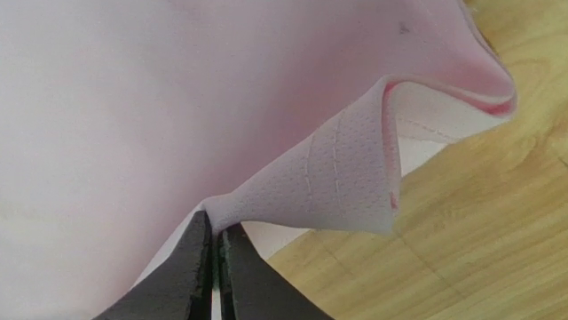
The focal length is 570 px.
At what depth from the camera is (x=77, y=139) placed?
0.804ft

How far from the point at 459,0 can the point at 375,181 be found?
7.7cm

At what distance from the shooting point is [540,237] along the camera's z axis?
0.706ft

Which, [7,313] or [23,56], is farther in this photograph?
[7,313]

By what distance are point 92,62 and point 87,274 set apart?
118mm

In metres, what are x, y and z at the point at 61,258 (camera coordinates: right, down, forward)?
(-0.115, 0.051, 0.285)

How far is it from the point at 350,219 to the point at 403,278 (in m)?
0.103

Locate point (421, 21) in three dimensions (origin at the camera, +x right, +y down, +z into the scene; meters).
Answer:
(0.043, -0.044, 0.188)

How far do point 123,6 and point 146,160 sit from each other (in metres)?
0.066

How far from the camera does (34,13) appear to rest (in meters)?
0.219

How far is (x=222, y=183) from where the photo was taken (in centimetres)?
23.8

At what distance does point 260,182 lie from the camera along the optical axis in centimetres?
14.1

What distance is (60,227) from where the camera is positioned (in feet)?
0.899

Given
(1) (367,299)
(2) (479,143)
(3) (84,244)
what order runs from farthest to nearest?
1. (3) (84,244)
2. (1) (367,299)
3. (2) (479,143)

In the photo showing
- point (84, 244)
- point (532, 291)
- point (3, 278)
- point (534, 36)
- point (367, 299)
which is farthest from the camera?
point (3, 278)

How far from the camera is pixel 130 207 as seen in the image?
0.256m

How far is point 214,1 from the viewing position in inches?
7.87

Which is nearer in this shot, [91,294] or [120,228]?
[120,228]

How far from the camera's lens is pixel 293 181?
0.456 ft

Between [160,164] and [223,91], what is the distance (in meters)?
0.047

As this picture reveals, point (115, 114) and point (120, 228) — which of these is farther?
point (120, 228)

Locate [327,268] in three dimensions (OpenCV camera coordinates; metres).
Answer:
(0.017, 0.045, 0.246)
